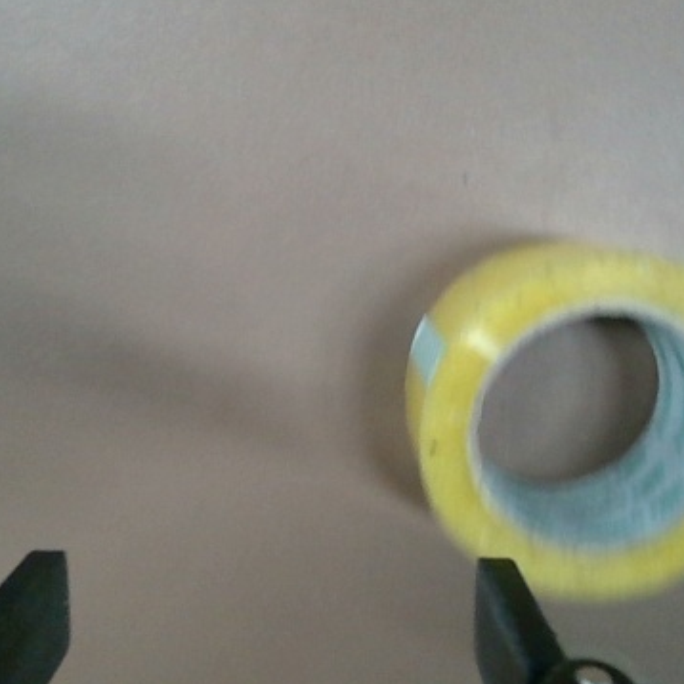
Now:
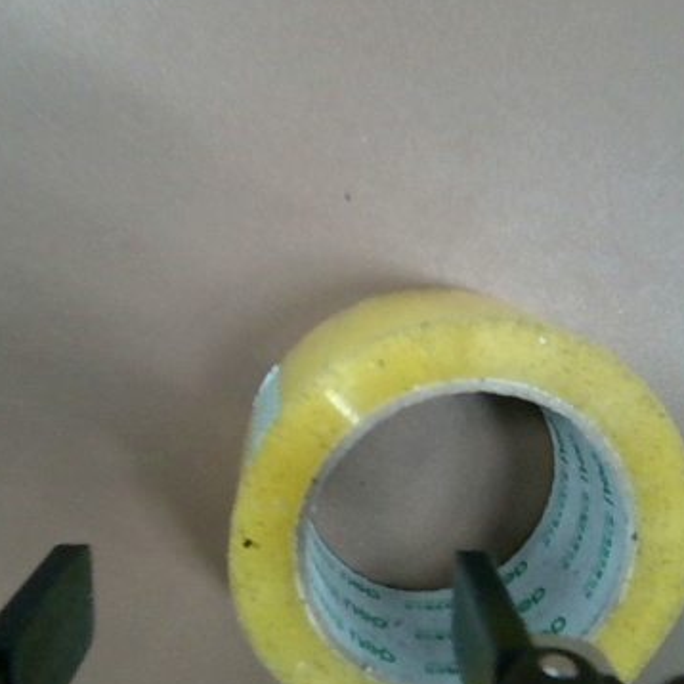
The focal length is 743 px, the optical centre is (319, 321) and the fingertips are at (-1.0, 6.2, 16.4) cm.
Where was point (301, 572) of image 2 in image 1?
[474, 466]
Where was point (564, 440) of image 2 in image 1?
[664, 345]
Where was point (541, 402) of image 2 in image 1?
[643, 317]
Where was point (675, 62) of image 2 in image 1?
out of view
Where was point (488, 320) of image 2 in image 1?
[595, 258]
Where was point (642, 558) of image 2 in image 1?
out of view
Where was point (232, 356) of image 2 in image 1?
[387, 315]
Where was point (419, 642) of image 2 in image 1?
[568, 519]
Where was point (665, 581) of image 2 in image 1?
out of view
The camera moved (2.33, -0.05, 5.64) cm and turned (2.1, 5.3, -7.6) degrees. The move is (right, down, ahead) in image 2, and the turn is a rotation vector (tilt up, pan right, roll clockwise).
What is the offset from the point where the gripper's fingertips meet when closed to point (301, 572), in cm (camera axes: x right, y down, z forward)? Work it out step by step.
In image 1: (474, 466)
Lens distortion: small
Without the rotation = (474, 466) rotated by (-2.1, -5.3, 7.6) degrees = (383, 507)
Disparity in x = 383 - 301 = 82 px
Pixels from centre = 383 - 319 = 64 px
Depth = (focal length · move right - pixels from centre · move ahead) / disparity = (743 · 2.33 - 64 · 5.64) / 82 = (1731.19 - 360.96) / 82 = 1370.23 / 82 = 16.7 cm
Right of the camera = (x - centre x) · depth / focal length = (301 - 319) · 16.7 / 743 = -0.4 cm
Down from the camera = (y - centre y) · depth / focal length = (572 - 321) · 16.7 / 743 = 5.6 cm
From the fingertips = (right, down, depth) - fingertips = (-0.4, 5.6, 16.7) - (-1.0, 6.2, 16.4) = (0.6, -0.6, 0.3) cm
Between the fingers? yes
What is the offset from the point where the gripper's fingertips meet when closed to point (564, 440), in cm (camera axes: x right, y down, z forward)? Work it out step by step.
In image 1: (664, 345)
Lens distortion: small
Without the rotation = (664, 345) rotated by (-2.1, -5.3, 7.6) degrees = (577, 410)
Disparity in y = 410 - 440 = -30 px
Pixels from centre = 410 - 321 = 89 px
Depth = (focal length · move down - pixels from centre · move ahead) / disparity = (743 · (-0.05) - 89 · 5.64) / (-30) = (-37.15 - 501.96) / (-30) = -539.11 / (-30) = 18.0 cm
Right of the camera = (x - centre x) · depth / focal length = (564 - 319) · 18.0 / 743 = 5.9 cm
Down from the camera = (y - centre y) · depth / focal length = (440 - 321) · 18.0 / 743 = 2.9 cm
From the fingertips = (right, down, depth) - fingertips = (5.9, 2.9, 18.0) - (-1.0, 6.2, 16.4) = (6.9, -3.3, 1.6) cm
Between the fingers? no
